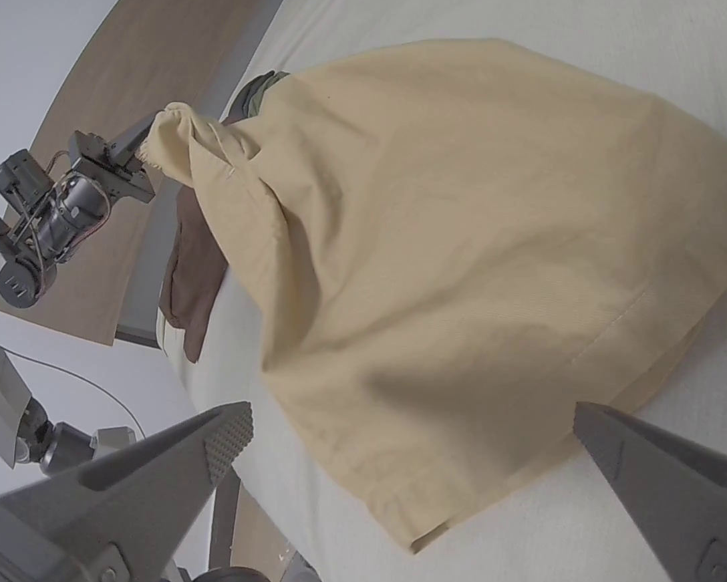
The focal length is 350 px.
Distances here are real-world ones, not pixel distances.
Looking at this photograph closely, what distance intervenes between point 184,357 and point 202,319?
0.449 ft

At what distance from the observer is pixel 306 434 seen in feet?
0.560

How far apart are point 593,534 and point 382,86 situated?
266 mm

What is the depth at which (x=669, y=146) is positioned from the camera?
0.285 ft

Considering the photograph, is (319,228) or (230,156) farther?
(230,156)

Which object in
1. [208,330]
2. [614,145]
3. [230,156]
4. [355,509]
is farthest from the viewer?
[208,330]

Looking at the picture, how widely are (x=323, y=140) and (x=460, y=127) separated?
10.1cm

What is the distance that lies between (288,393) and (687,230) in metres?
0.178

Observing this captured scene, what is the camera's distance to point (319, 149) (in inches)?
8.70

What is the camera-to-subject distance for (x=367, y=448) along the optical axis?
0.504ft

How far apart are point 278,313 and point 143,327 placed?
3.155 ft

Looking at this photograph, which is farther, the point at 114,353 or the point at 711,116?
the point at 114,353

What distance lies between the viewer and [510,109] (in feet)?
0.459

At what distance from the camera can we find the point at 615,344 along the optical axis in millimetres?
98

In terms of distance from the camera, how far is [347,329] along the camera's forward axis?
18.3 cm

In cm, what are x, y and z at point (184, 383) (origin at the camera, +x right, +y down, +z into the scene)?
(-32.3, 17.1, 60.0)

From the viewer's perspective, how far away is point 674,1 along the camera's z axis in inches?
3.81

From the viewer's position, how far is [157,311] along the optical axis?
95.4 cm

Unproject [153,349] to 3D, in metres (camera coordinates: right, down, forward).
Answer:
(-0.617, 0.185, 0.961)

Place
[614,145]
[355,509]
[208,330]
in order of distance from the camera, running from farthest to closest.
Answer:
[208,330] → [355,509] → [614,145]

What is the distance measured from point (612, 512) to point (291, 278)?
0.204 m

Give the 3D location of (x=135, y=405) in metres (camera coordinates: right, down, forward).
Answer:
(-0.688, 0.357, 0.956)
